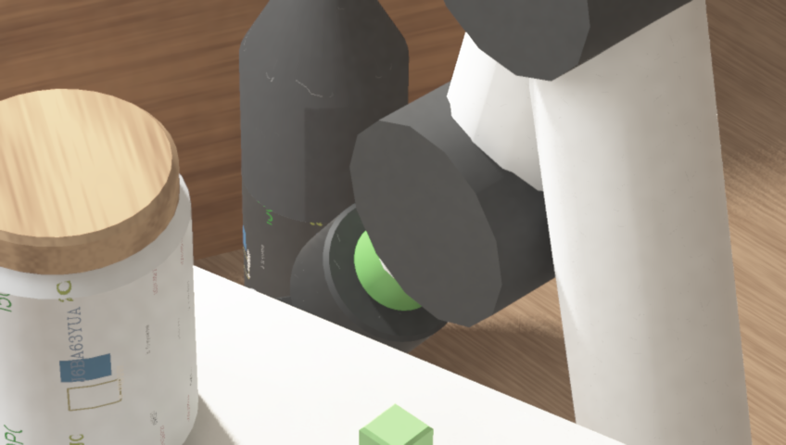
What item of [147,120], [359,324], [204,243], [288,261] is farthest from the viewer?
[204,243]

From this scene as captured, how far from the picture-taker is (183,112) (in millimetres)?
1826

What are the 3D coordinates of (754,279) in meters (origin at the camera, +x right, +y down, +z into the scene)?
(0.211, 0.033, 1.895)

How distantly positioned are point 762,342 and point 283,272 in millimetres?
303

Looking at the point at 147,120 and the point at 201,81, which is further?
the point at 201,81

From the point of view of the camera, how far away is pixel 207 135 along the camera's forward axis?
1843mm

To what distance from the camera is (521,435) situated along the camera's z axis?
1045 millimetres

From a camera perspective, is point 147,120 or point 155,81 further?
point 155,81

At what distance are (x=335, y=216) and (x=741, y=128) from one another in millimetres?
397

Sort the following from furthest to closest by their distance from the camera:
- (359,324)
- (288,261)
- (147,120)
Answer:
(288,261)
(359,324)
(147,120)

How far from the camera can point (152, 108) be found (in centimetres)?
181.6

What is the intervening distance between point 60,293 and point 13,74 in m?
0.82

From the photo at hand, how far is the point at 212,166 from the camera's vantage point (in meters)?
1.86

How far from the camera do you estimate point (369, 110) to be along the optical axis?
165.3cm

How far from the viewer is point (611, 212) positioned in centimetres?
120.4

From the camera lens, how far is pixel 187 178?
185.9cm

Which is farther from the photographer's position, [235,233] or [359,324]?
[235,233]

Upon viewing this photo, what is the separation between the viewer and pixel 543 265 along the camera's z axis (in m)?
1.27

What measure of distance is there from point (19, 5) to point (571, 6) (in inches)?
26.00

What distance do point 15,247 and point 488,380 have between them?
895 mm

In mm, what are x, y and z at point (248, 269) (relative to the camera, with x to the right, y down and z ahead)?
(-78, 25, 1752)

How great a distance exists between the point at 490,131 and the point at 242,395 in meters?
0.22

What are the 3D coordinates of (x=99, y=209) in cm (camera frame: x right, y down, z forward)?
(-8.7, -0.4, 96.1)
